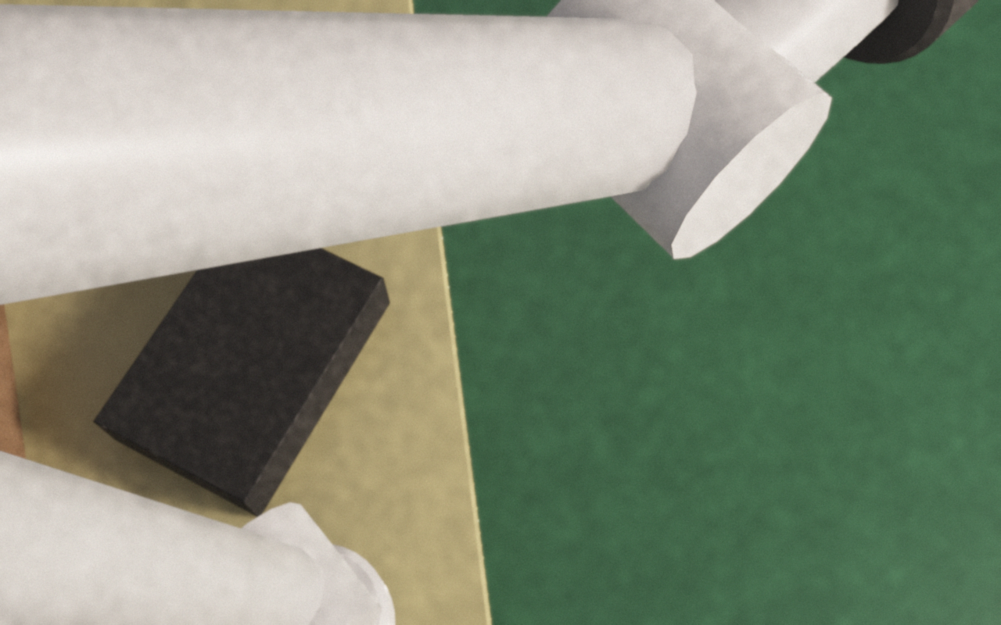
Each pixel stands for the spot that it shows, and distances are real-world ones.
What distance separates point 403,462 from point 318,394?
0.194 feet

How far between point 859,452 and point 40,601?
1.102 metres

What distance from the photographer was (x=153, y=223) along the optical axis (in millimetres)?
157

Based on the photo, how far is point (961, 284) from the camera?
130.3 centimetres

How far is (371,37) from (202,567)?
199mm

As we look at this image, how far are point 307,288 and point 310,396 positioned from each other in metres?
0.061

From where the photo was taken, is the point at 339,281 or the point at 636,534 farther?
the point at 636,534

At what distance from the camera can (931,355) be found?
1.270 meters

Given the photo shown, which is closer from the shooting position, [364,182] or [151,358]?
[364,182]

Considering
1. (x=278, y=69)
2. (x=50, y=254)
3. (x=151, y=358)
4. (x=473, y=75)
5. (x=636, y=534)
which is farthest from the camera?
(x=636, y=534)

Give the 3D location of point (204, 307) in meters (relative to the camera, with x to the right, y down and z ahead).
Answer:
(-0.159, -0.003, 0.598)

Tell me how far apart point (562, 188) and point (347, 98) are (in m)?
0.066

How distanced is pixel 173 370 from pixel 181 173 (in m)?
0.448

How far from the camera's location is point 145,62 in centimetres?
15.5

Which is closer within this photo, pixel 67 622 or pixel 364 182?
pixel 364 182

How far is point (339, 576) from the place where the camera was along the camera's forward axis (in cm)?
46.7

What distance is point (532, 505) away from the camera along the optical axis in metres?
1.210

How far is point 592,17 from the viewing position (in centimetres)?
26.7

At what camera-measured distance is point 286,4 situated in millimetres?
720

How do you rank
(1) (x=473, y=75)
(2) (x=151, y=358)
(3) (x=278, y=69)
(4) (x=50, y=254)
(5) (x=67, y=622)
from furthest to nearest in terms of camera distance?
(2) (x=151, y=358) → (5) (x=67, y=622) → (1) (x=473, y=75) → (3) (x=278, y=69) → (4) (x=50, y=254)

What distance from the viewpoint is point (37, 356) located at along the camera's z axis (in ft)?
2.059

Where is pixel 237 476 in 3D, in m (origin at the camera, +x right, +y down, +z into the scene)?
(-0.133, 0.083, 0.562)

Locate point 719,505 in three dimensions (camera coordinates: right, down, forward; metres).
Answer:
(0.238, 0.210, 1.207)
